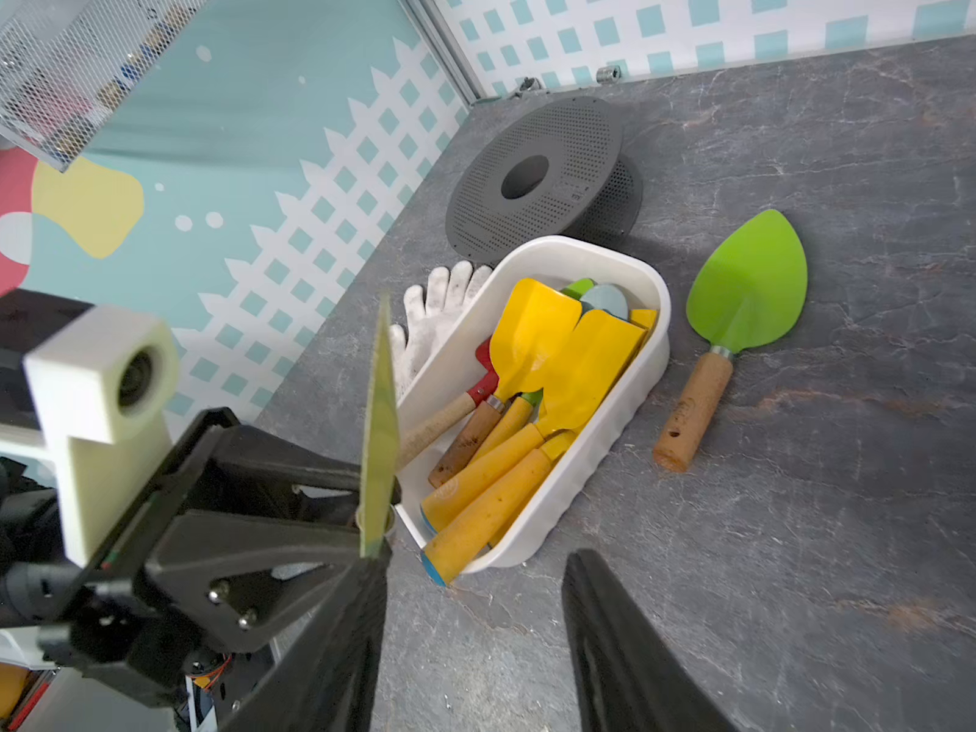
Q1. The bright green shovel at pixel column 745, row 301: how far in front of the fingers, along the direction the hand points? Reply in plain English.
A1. The approach-axis offset between the TCP and the bright green shovel at pixel column 745, row 301 is 0.224 metres.

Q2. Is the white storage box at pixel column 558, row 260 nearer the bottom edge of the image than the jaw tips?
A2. No.

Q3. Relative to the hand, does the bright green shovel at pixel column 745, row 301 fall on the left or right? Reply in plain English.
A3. Relative to the gripper, the bright green shovel at pixel column 745, row 301 is on the right.

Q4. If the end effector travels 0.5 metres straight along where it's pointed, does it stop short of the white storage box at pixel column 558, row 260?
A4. No.

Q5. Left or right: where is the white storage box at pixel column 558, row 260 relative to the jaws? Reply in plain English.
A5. From the hand's current position, the white storage box at pixel column 558, row 260 is to the right.

